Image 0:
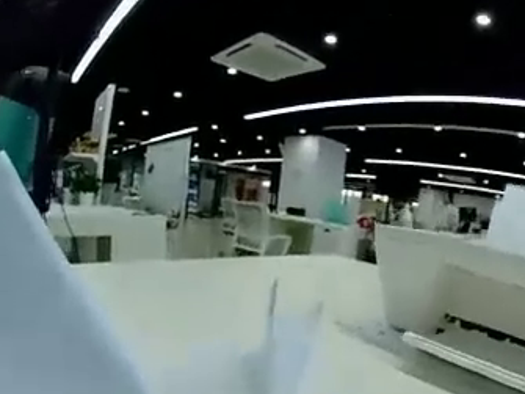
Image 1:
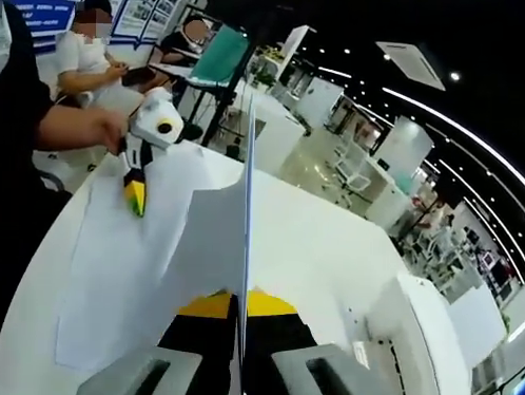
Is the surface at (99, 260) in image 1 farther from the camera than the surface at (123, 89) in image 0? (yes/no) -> no
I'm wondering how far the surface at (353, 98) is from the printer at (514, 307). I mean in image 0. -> 4.56 m
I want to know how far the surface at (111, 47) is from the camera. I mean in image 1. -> 1.69 m
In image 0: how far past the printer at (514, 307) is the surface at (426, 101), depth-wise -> 3.54 m
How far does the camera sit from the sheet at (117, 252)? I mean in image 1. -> 0.27 m
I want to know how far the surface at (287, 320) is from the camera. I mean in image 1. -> 0.08 m
